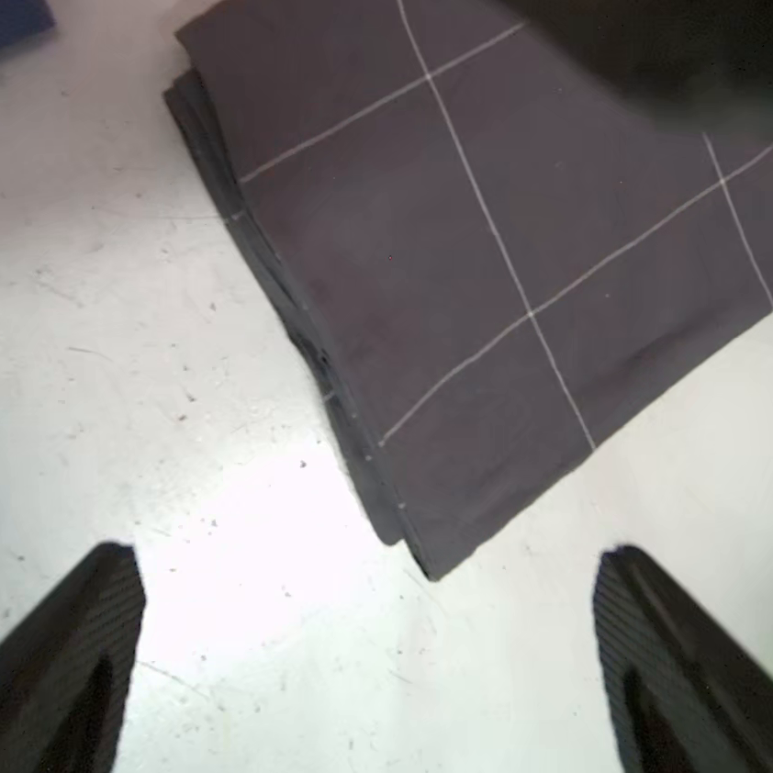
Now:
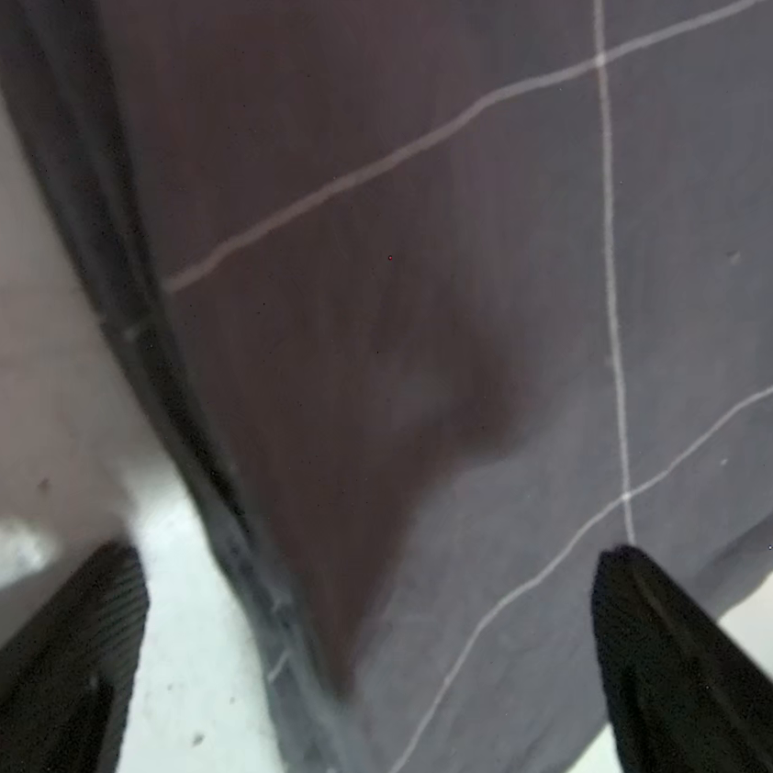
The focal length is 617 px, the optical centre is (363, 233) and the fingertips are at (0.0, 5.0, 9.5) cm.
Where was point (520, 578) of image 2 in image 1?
[464, 355]
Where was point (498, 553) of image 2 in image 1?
[443, 336]
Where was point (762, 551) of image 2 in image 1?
[664, 360]
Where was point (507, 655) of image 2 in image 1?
[470, 409]
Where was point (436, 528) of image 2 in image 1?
[394, 314]
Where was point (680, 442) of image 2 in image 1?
[563, 280]
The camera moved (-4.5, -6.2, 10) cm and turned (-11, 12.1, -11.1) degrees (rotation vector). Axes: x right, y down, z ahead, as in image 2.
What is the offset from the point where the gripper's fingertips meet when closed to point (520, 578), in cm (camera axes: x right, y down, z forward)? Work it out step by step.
Match in image 1: (464, 355)
Lens distortion: small
Without the rotation = (464, 355) rotated by (11, -12.1, 11.1) degrees = (319, 239)
Disparity in y = 239 − 578 = -339 px
Pixels from centre = 239 − 233 = 6 px
Depth = (focal length × move down − pixels from centre × move ahead) / disparity = (617 × (-6.2) − 6 × 10) / (-339) = (-3825.4 − 60) / (-339) = -3885.4 / (-339) = 11.5 cm
Right of the camera ≈ 2.9 cm
Down from the camera ≈ 6.0 cm
Offset = (right, down, depth) − fingertips = (2.9, 6.0, 11.5) − (0.0, 5.0, 9.5) = (2.9, 1.0, 2.0) cm
Is that point where the fingertips would close? maybe
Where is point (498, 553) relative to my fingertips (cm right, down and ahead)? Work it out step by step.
Match in image 1: (443, 336)
Lens distortion: small
Without the rotation = (443, 336) rotated by (11, -12.1, 11.1) degrees = (303, 217)
Disparity in y = 217 − 553 = -336 px
Pixels from centre = 217 − 233 = -16 px
Depth = (focal length × move down − pixels from centre × move ahead) / disparity = (617 × (-6.2) − (-16) × 10) / (-336) = (-3825.4 − (-160)) / (-336) = -3665.4 / (-336) = 10.9 cm
Right of the camera ≈ 2.4 cm
Down from the camera ≈ 5.3 cm
Offset = (right, down, depth) − fingertips = (2.4, 5.3, 10.9) − (0.0, 5.0, 9.5) = (2.4, 0.3, 1.4) cm
Is that point where the fingertips would close? maybe
